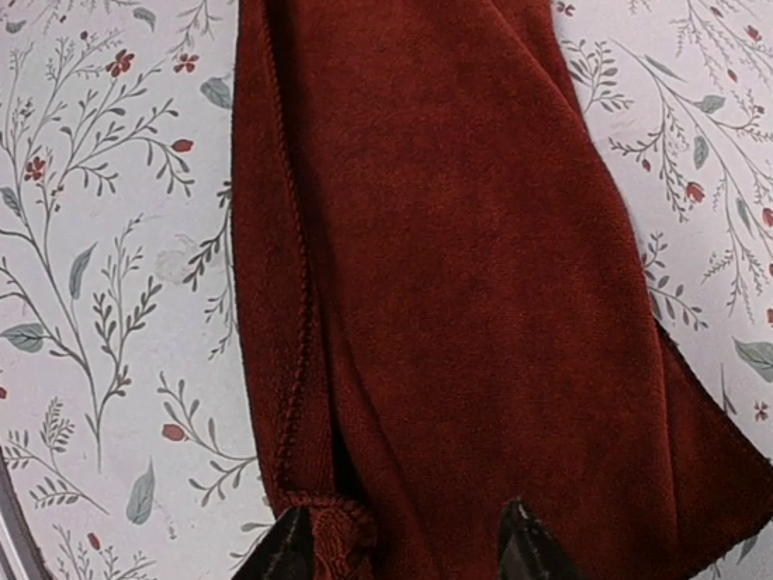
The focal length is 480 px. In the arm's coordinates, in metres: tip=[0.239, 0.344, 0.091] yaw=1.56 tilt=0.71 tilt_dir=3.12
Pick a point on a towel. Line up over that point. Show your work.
Towel: at (457, 353)
Spot straight below the gripper: (403, 475)
Error right in the image ≈ 0.023 m
Error up in the image ≈ 0.046 m
Image right, in the arm's axes = (cos(yaw), sin(yaw)) = (cos(1.56), sin(1.56)) = (0.011, 1.000)
Image up, in the arm's axes = (-sin(yaw), cos(yaw)) = (-1.000, 0.011)
Move = error right · image right + error up · image up = 0.023 · (0.011, 1.000) + 0.046 · (-1.000, 0.011) = (-0.046, 0.024) m
Target = tip + move = (0.239, 0.344) + (-0.046, 0.024) = (0.193, 0.368) m
Length of the move = √((-0.046)² + 0.024²) = 0.052 m
Lined up before moving (within 0.02 m)? 0.052 ≥ 0.02, so no
